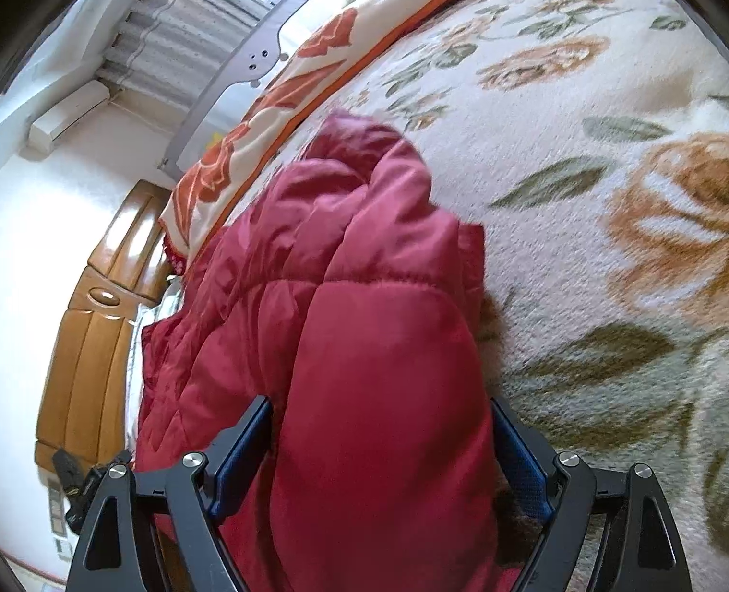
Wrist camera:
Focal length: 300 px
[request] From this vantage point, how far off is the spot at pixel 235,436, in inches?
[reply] 3.3 in
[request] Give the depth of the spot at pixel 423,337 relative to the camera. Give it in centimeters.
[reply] 8.9 cm
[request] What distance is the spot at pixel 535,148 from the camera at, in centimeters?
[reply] 15.5 cm
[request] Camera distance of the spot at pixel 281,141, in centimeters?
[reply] 75.3 cm
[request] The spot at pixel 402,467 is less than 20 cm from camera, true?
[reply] yes
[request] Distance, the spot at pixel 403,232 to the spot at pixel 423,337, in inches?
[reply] 1.5 in
